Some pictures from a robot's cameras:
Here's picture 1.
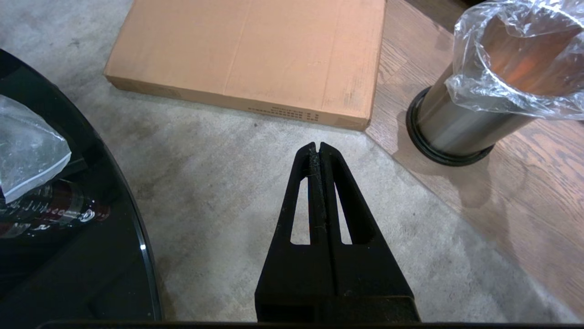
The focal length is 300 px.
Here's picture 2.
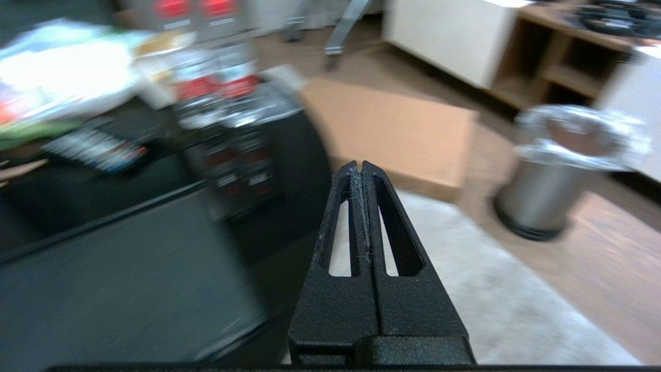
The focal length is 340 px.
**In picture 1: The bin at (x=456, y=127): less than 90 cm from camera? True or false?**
True.

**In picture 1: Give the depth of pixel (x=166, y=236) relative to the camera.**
About 72.8 cm.

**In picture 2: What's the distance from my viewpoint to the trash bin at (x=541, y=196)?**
Somewhere near 89.7 cm.

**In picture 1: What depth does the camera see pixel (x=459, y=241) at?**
It's about 70.1 cm away.

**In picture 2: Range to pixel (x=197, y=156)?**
Maybe 56.4 cm.

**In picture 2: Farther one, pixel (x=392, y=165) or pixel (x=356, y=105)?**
pixel (x=356, y=105)

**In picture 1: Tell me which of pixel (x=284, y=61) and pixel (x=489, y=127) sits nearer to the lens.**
I'd say pixel (x=489, y=127).

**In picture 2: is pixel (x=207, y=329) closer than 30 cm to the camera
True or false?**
False.

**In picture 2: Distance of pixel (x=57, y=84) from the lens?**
61.7 cm from the camera.

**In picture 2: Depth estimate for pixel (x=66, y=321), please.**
Depth: 37.9 cm.

